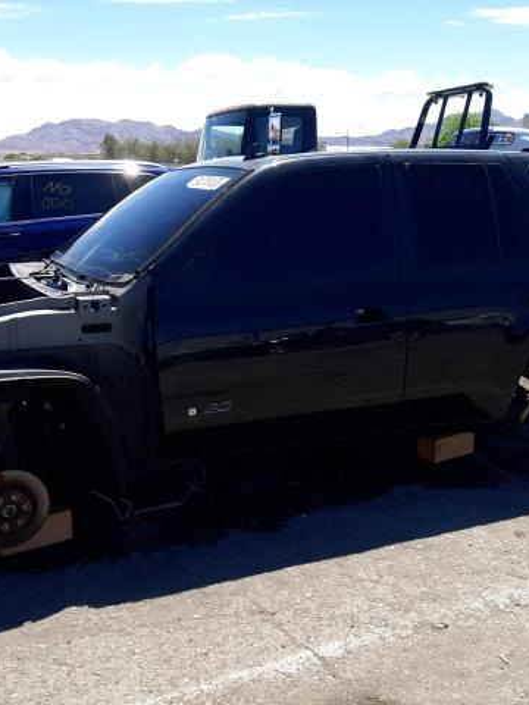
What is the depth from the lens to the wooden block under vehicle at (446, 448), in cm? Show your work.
Opposite edges: (417, 452), (474, 445)
Real size parallel to the image plane ~ 36.0 cm
Size in the image = sqrt((474 - 417)**2 + (452 - 445)**2) = 57 px
Focal length ~ 830 px
Depth = focal length * real size / size in the image = 830 * 36.0 / 57 = 524.2 cm
